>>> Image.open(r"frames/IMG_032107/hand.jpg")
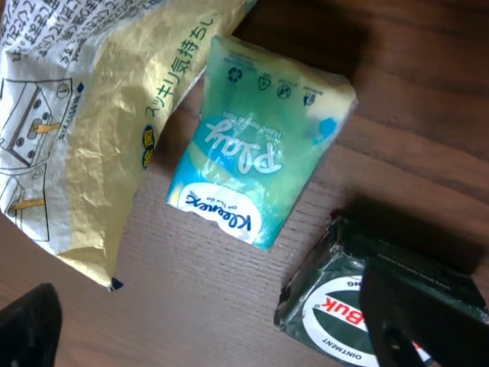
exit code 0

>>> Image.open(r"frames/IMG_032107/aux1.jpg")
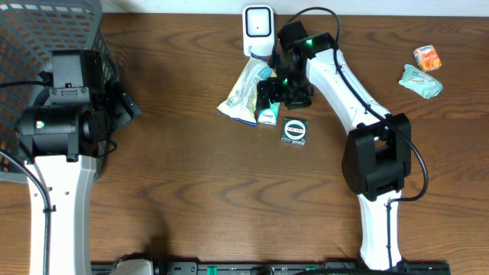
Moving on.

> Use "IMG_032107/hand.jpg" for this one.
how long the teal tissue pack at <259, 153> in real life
70 millimeters
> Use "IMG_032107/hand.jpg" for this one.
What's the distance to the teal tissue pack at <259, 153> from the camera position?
116 millimeters
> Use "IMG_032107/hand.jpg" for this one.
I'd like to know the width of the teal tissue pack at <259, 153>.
44 millimeters
